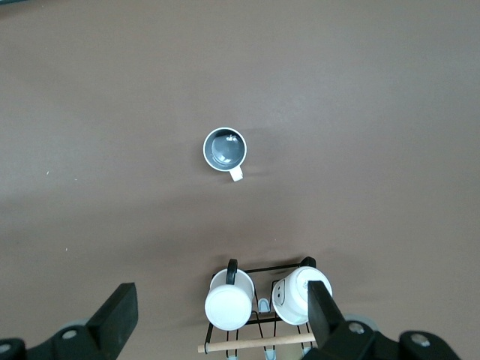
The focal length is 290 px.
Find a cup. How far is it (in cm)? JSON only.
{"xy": [223, 145], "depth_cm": 62.2}
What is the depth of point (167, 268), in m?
0.680
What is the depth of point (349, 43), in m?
0.600
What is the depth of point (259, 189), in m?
0.648
